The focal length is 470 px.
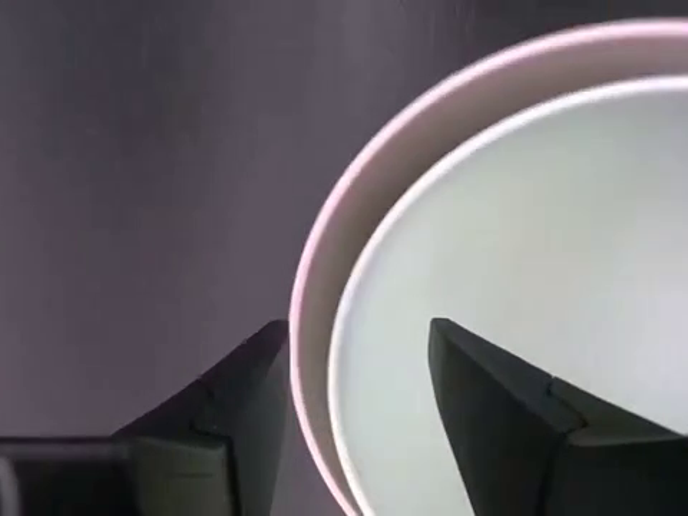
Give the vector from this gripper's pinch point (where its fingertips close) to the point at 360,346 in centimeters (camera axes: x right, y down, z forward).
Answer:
(0.0, 0.3, 1.3)

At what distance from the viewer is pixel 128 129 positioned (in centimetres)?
28.8

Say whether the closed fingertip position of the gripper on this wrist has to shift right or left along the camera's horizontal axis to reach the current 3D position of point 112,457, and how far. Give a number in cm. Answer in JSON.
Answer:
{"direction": "left", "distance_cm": 2.1}

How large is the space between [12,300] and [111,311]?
0.076m

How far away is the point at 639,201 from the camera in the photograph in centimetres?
11.7

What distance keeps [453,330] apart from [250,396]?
49mm

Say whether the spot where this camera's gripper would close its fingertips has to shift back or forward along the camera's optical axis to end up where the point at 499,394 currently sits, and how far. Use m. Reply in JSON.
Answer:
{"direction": "back", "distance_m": 0.036}

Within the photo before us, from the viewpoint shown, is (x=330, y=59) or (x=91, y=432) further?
(x=91, y=432)

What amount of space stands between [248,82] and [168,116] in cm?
5.5

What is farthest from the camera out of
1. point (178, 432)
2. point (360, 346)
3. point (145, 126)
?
point (145, 126)

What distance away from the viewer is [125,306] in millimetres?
299

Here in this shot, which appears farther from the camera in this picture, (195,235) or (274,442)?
(195,235)

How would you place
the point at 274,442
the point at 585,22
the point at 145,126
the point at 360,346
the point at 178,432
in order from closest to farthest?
the point at 178,432
the point at 274,442
the point at 360,346
the point at 585,22
the point at 145,126

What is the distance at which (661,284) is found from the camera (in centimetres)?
12.5

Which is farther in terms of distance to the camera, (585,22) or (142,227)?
(142,227)

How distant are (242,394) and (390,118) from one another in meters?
0.229

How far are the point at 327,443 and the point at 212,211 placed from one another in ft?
0.631

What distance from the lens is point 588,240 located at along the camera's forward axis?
122 millimetres

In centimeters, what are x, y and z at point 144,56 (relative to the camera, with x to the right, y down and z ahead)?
(-12.5, -12.6, 28.2)

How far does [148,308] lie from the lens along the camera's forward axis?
29.7 centimetres

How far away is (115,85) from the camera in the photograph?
28.6 centimetres

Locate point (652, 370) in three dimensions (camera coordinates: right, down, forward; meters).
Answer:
(0.084, 0.031, 0.130)

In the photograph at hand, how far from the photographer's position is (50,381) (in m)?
0.310

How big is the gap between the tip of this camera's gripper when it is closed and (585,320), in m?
0.064

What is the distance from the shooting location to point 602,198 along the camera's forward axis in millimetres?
117

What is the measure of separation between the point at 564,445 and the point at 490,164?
67mm

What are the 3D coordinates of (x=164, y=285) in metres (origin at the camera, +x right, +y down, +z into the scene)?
(-0.117, 0.018, 0.294)
